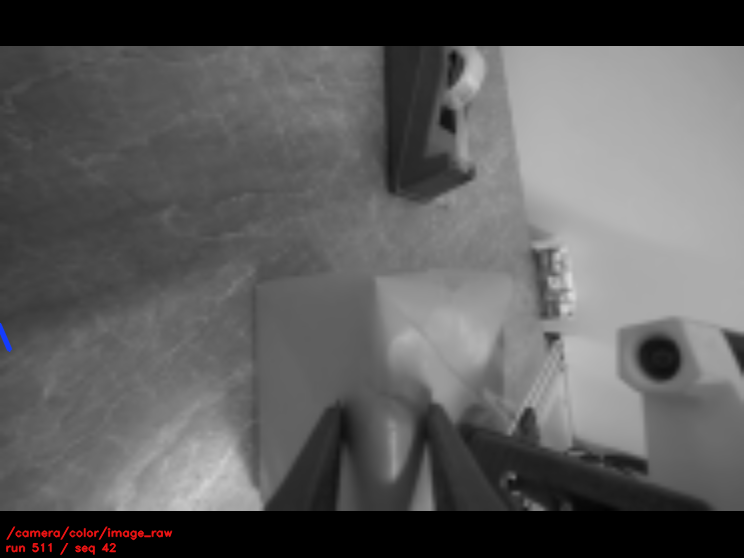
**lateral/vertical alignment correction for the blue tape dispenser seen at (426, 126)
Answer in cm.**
right: 5 centimetres and up: 9 centimetres

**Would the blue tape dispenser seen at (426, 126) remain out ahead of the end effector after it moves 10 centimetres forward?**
yes

